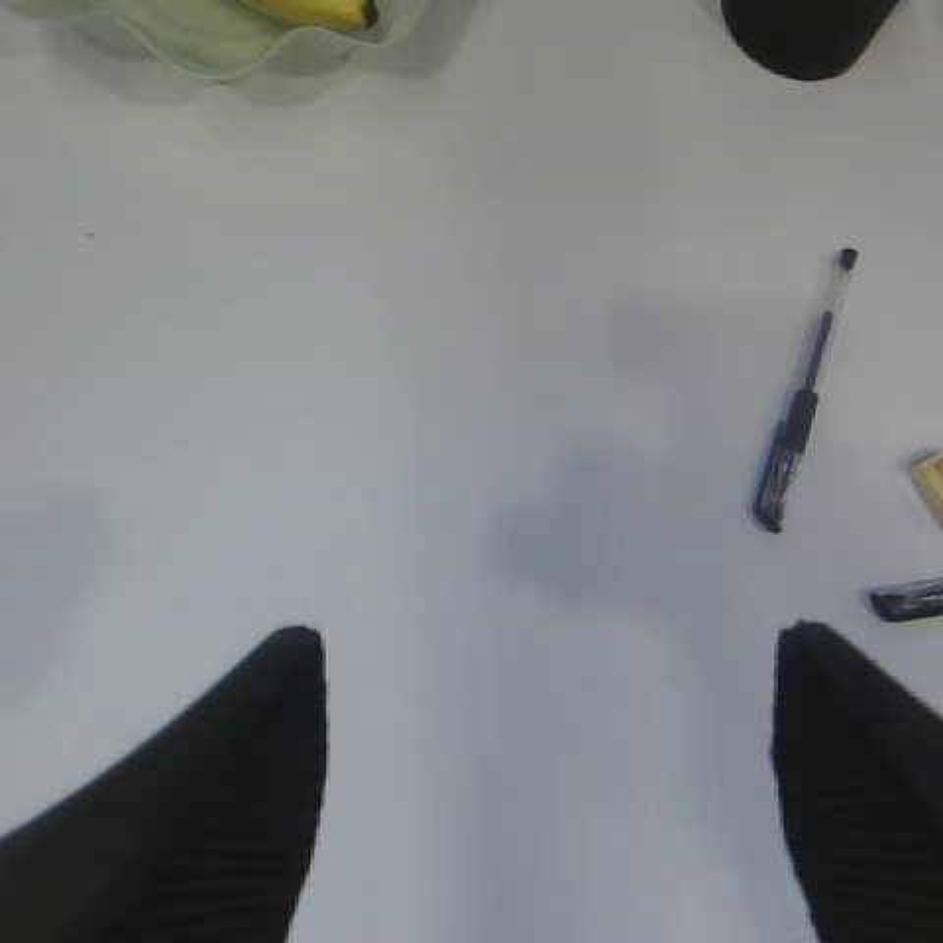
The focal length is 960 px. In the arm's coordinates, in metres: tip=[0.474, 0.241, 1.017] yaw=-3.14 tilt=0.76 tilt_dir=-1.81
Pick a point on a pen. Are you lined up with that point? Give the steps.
Pen: at (790, 443)
Spot straight below the gripper: (388, 762)
Error right in the picture ≈ 0.162 m
Error up in the picture ≈ 0.133 m
Picture right, in the arm's axes = (cos(yaw), sin(yaw)) = (cos(-3.14), sin(-3.14)) = (-1.000, -0.002)
Picture up, in the arm's axes = (-sin(yaw), cos(yaw)) = (0.002, -1.000)
Move = error right * picture right + error up * picture up = 0.162 * (-1.000, -0.002) + 0.133 * (0.002, -1.000) = (-0.162, -0.133) m
Target = tip + move = (0.474, 0.241) + (-0.162, -0.133) = (0.312, 0.108) m
Distance to move = sqrt((-0.162)^2 + (-0.133)^2) = 0.210 m
Lined up (within 0.02 m)? 0.210 >= 0.02, so no
